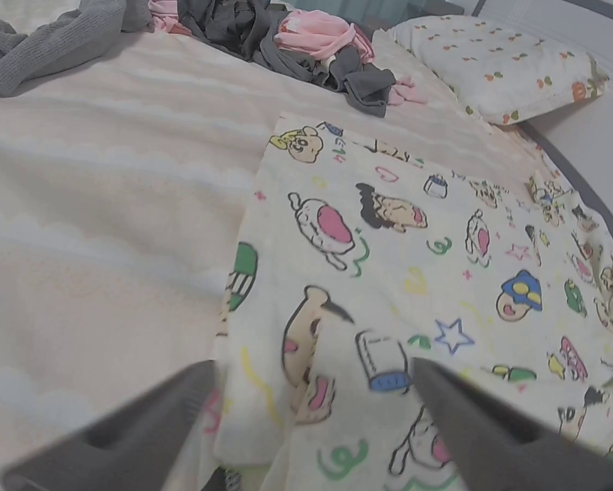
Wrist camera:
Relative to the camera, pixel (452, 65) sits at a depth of 0.57 m.
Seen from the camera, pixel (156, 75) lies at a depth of 0.25 m.
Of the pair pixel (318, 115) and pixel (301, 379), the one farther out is pixel (318, 115).
